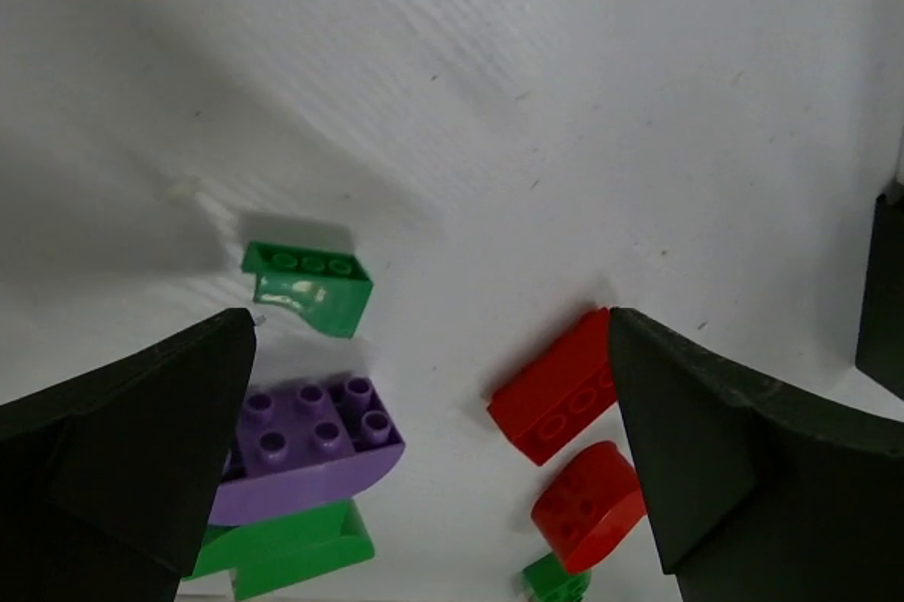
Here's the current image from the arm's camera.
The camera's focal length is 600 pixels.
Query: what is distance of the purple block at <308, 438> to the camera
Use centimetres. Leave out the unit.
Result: 17.5
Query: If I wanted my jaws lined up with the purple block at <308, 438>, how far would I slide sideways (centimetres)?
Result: 3.6 to the left
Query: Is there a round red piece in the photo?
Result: Yes, there is a round red piece near the bottom of the photo.
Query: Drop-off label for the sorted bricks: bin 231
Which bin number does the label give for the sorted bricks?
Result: Bin 231
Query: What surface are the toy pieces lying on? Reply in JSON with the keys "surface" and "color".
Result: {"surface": "flat surface with small specks and marks", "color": "white or light grey"}
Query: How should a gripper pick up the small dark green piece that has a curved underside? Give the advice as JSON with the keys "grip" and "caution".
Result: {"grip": "close the fingers gently on two opposite flat sides", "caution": "avoid gripping on the curved part, as it may slip"}
